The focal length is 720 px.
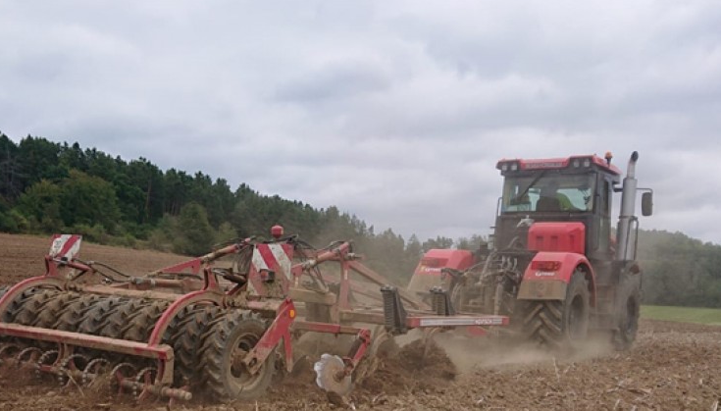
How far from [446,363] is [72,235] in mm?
4090

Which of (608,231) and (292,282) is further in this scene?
(608,231)

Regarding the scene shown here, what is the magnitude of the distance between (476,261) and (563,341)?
1.98 meters

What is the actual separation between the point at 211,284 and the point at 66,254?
204 centimetres

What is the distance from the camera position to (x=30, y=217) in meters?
36.1

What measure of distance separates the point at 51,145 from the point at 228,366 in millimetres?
48463

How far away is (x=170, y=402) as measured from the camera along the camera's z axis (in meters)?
5.16

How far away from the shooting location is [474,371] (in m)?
8.22

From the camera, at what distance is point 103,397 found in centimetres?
545

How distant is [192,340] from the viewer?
5.65 meters

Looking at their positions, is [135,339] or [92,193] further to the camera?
[92,193]

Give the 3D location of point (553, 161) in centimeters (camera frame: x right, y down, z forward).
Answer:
(293, -67, 1100)

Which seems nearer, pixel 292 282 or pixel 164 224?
pixel 292 282

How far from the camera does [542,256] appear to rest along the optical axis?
32.0 ft

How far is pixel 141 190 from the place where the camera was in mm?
47578

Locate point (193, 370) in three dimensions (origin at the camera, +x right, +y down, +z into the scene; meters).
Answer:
(-1.30, 1.29, 5.60)

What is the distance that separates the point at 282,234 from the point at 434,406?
8.65 ft

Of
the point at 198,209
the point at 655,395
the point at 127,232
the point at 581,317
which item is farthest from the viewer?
the point at 127,232

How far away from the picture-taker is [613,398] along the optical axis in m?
6.64

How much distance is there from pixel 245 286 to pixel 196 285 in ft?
4.28

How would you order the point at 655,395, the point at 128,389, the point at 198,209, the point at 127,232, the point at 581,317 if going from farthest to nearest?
the point at 127,232
the point at 198,209
the point at 581,317
the point at 655,395
the point at 128,389

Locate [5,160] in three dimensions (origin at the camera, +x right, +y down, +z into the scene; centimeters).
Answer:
(-2243, -285, 4532)

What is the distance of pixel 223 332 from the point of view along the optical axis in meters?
5.65
